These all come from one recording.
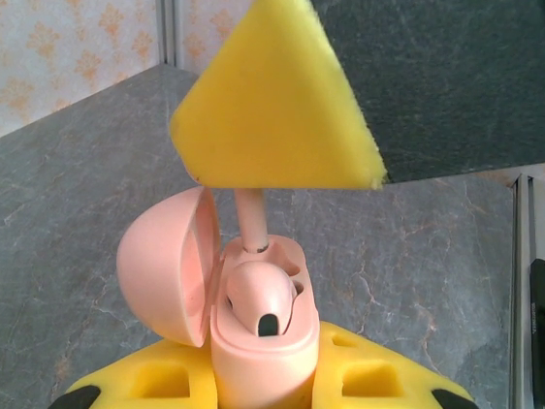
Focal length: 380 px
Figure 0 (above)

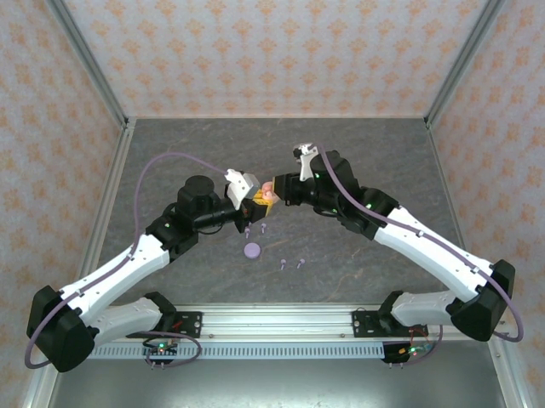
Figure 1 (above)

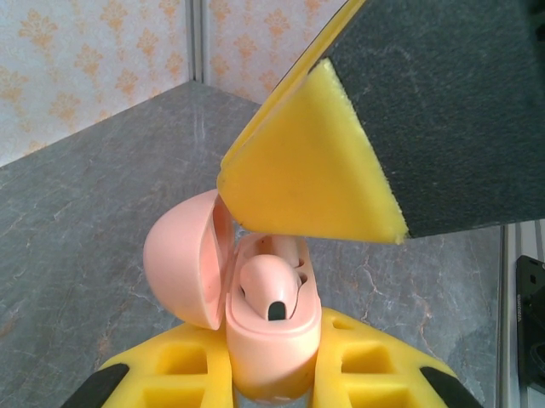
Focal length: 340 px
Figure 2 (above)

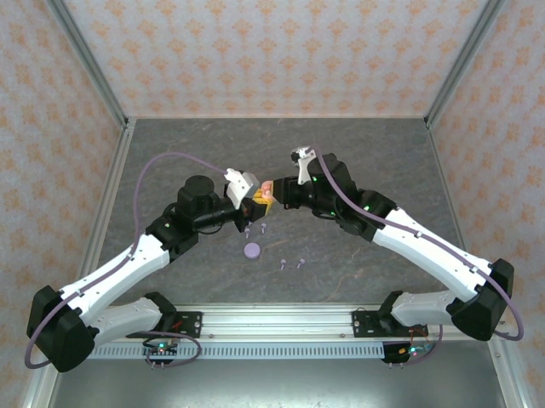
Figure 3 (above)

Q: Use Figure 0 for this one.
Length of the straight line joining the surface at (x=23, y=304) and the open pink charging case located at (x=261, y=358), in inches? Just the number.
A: 15.2
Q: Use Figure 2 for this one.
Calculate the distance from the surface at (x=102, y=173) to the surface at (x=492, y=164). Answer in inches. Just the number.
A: 21.8
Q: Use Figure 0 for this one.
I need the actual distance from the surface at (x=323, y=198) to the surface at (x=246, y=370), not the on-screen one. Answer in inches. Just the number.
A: 19.0
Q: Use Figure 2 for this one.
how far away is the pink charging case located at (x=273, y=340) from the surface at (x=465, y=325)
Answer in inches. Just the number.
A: 16.5
